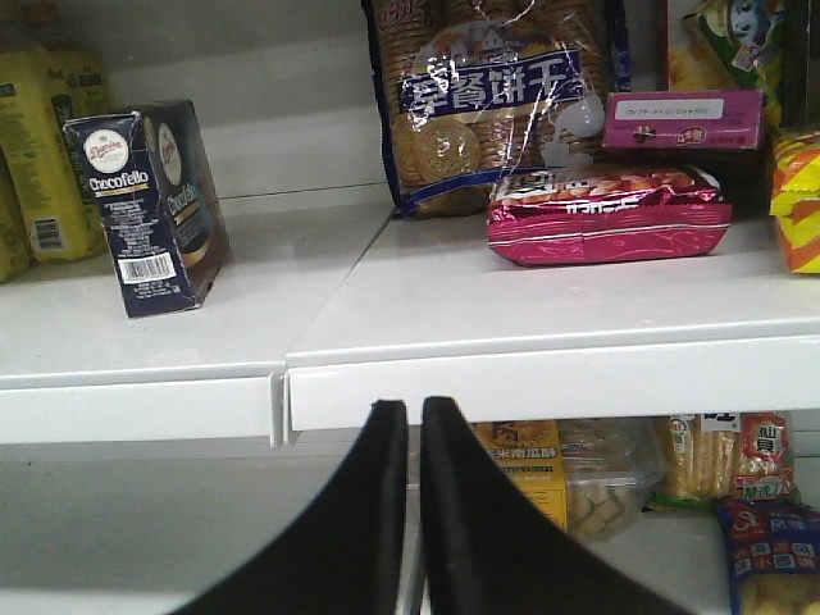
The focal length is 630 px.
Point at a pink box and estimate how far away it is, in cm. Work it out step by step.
Position in the image: (679, 121)
Opposite edges: (682, 92), (682, 147)
Size in pixels = 147 - 92 = 55 px
Physical size ≈ 3.3 cm
Depth = focal length · physical size / size in pixels = 630 · 3.3 / 55 = 37.8 cm
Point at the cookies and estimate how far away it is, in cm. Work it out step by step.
Position in the image: (149, 203)
Opposite edges: (126, 110), (178, 311)
Size in pixels = √((178 - 126)² + (311 - 110)²) = 208 px
Physical size ≈ 12.1 cm
Depth = focal length · physical size / size in pixels = 630 · 12.1 / 208 = 36.6 cm
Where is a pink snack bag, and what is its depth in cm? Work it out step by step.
Position in the image: (602, 212)
Opposite edges: (489, 218), (731, 208)
Size in pixels = √((731 - 489)² + (218 - 208)²) = 242 px
Physical size ≈ 12.1 cm
Depth = focal length · physical size / size in pixels = 630 · 12.1 / 242 = 31.5 cm
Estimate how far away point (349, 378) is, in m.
0.283
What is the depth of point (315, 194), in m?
0.639
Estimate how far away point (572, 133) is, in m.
0.479
